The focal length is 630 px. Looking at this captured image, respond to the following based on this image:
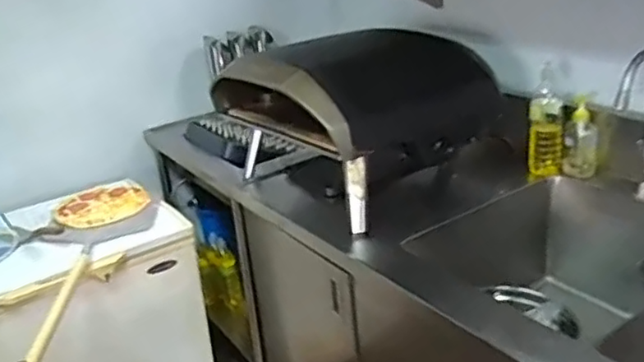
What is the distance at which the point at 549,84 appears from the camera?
62.54 inches

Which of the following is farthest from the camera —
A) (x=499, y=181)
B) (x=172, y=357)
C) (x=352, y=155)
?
(x=172, y=357)

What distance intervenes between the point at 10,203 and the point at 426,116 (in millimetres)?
1456

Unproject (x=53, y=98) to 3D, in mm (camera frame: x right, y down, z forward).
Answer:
(-925, -285, 2158)

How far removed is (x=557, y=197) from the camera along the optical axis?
5.216ft

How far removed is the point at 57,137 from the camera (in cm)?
219.2

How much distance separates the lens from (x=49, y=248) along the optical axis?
168.5 cm

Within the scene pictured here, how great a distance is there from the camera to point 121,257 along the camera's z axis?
1.66m

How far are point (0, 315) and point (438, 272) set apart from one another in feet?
3.63

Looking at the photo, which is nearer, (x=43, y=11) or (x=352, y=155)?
(x=352, y=155)

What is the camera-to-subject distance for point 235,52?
2.37 metres

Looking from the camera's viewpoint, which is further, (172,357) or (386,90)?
(172,357)

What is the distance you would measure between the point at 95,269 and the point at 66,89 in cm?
83.5

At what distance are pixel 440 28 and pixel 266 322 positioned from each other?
1094 mm

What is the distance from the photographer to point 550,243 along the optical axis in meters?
1.64

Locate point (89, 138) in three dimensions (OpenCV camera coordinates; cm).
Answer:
(-83.4, -15.2, 224.2)

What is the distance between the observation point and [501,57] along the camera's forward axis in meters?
1.90

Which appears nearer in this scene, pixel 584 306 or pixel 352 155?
pixel 352 155

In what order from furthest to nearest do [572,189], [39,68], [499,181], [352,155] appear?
[39,68] > [499,181] > [572,189] > [352,155]

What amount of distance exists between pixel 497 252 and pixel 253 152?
30.15 inches

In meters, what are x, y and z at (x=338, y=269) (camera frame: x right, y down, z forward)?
(0.035, 0.193, 1.369)

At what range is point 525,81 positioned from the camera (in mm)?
1873

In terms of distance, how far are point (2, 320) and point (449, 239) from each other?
4.111 ft
